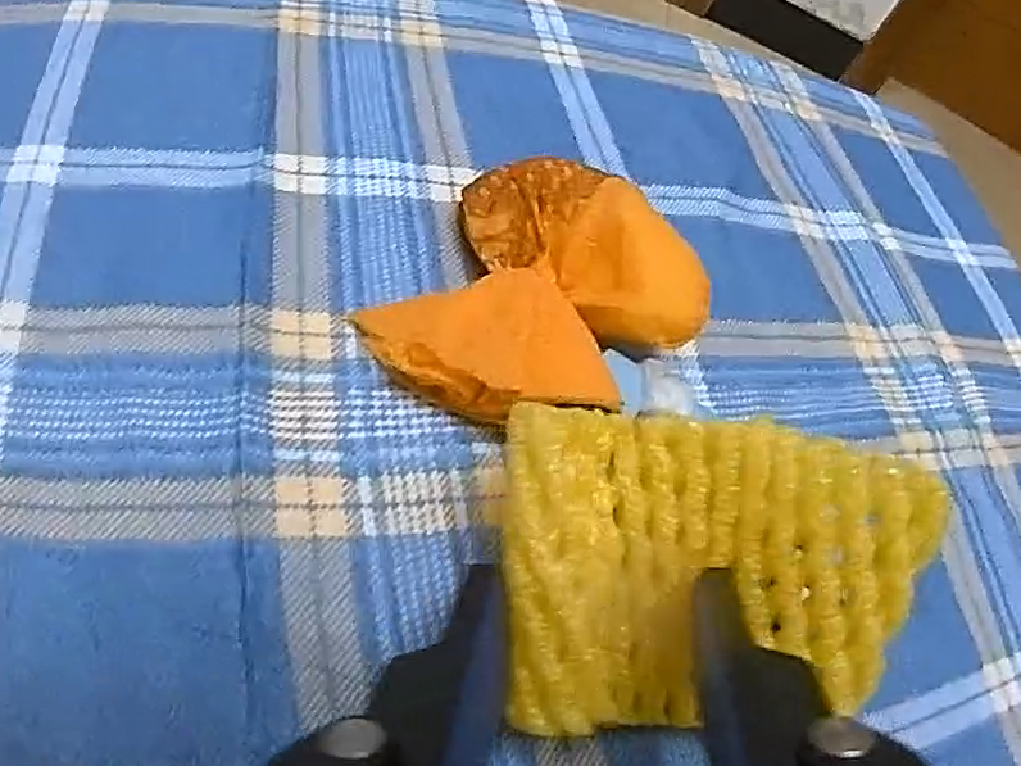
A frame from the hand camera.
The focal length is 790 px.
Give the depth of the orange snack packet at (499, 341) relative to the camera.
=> Estimated at 0.149 meters.
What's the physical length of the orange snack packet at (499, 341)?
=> around 0.042 meters
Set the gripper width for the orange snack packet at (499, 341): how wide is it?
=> About 0.029 meters.
